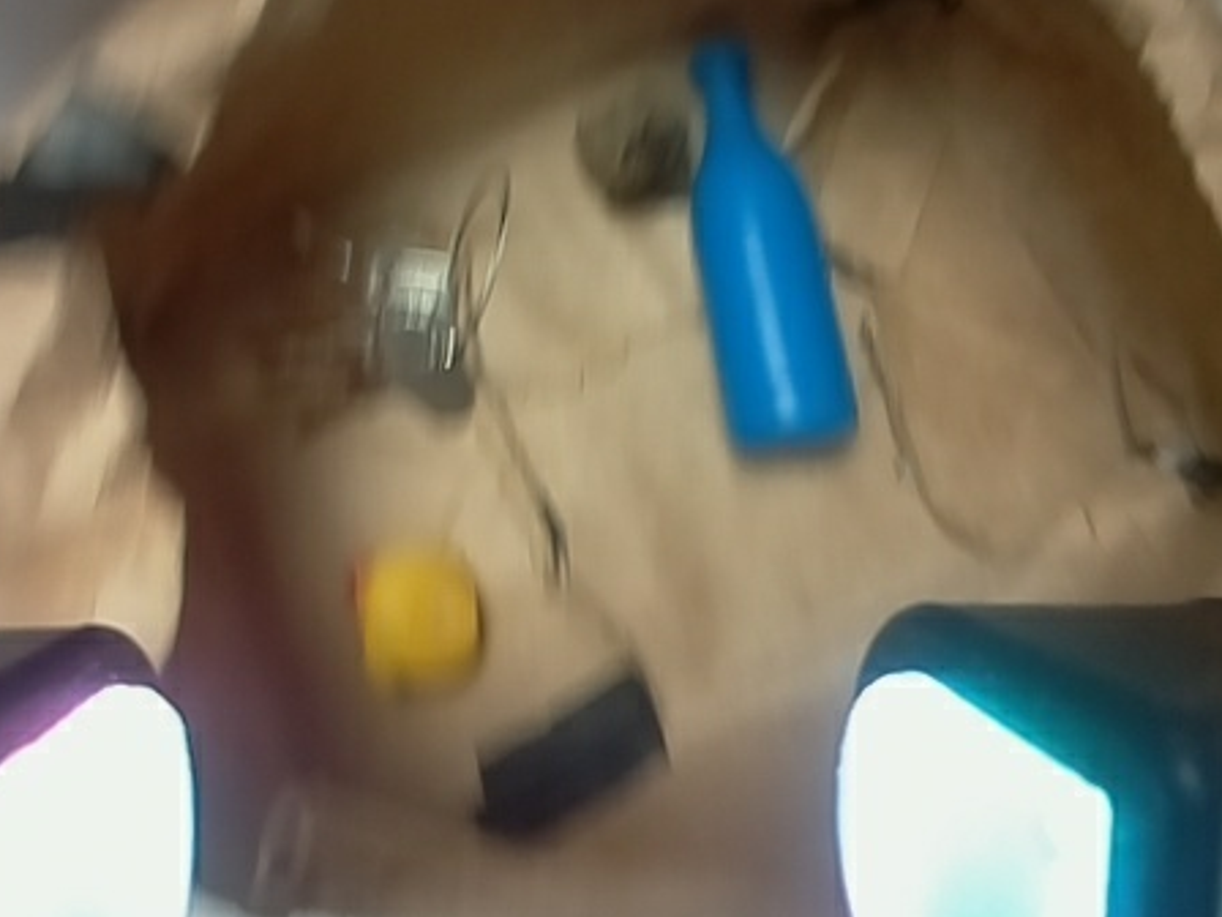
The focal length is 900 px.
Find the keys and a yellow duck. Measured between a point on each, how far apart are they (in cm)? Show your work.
Keys: pixel (418, 293), depth ≈ 25.1 cm
Yellow duck: pixel (418, 618), depth ≈ 21.8 cm
Difference in the image plane ≈ 8.2 cm
Depth difference = 25.1 - 21.8 = 3.3 cm
Total distance = √(difference in the image plane² + depth difference²) = √(8.2² + 3.3²) = 8.8 cm
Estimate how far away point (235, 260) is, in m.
0.25
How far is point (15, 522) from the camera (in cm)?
14.7
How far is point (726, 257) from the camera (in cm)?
22.5
